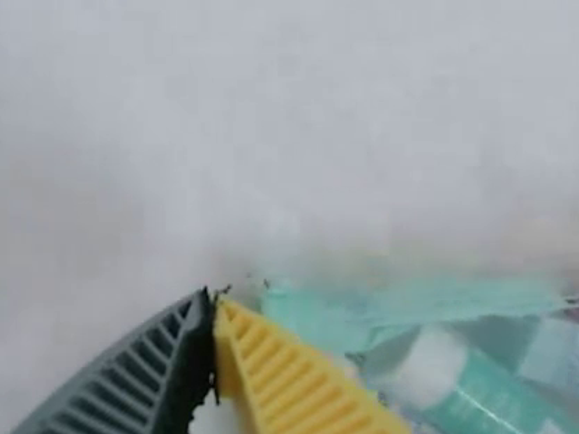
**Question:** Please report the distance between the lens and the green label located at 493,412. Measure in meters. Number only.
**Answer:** 0.133

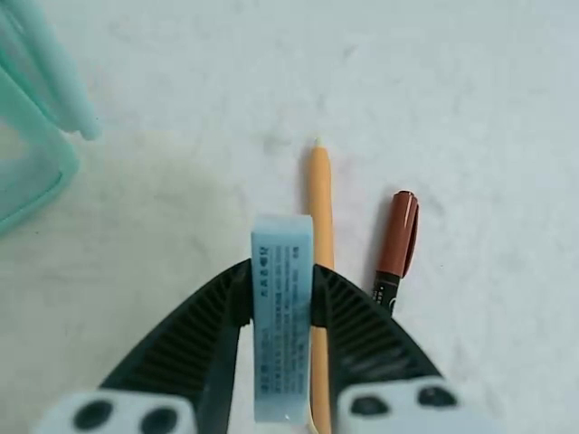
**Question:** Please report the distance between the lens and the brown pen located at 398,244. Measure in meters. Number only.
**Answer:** 0.207

